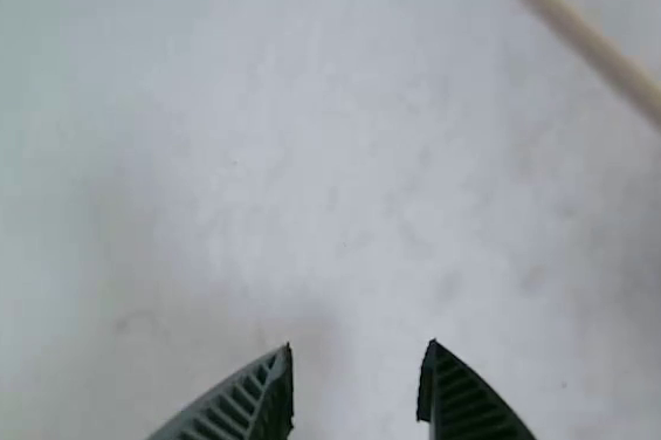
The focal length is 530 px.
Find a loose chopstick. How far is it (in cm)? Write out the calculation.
Position in the image: (608, 60)
Edge pixels: (597, 72), (618, 49)
Apparent size = √((618 − 597)² + (72 − 49)²) = 31 px
True size ≈ 1.1 cm
Depth = focal length × true size / apparent size = 530 × 1.1 / 31 = 18.8 cm
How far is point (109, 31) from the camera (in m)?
0.23
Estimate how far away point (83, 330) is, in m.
0.19
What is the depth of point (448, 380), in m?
0.11
